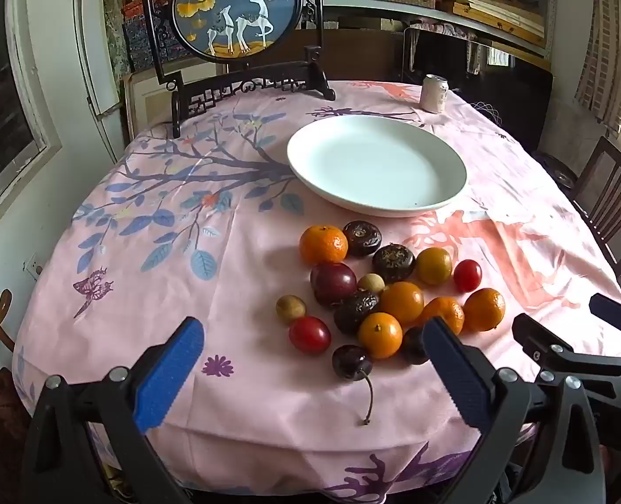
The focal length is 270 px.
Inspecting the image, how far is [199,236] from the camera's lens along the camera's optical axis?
0.290m

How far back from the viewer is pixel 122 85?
3.401ft

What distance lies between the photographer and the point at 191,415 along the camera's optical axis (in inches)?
6.36

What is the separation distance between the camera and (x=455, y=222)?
0.975ft

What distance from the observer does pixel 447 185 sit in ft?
1.065

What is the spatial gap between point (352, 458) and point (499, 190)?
0.405 m

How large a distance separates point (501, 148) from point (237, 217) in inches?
20.57

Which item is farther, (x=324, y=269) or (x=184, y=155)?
(x=184, y=155)

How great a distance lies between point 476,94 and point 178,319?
9.042ft

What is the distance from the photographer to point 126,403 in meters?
0.054

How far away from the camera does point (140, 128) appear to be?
3.897 ft

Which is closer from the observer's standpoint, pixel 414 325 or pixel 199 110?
pixel 414 325

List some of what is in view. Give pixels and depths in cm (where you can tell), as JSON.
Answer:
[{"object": "framed deer screen", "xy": [236, 12]}, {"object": "white empty plate", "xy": [377, 165], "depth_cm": 36.6}, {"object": "drink can", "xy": [435, 93], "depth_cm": 49.8}]

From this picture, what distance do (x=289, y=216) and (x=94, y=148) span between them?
4.670 feet

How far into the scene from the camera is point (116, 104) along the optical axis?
41.79 inches

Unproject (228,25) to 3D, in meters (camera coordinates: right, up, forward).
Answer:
(-0.180, 0.487, 0.408)

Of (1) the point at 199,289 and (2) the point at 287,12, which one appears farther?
(2) the point at 287,12

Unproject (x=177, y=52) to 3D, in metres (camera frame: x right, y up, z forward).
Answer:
(-0.737, 1.087, 1.045)
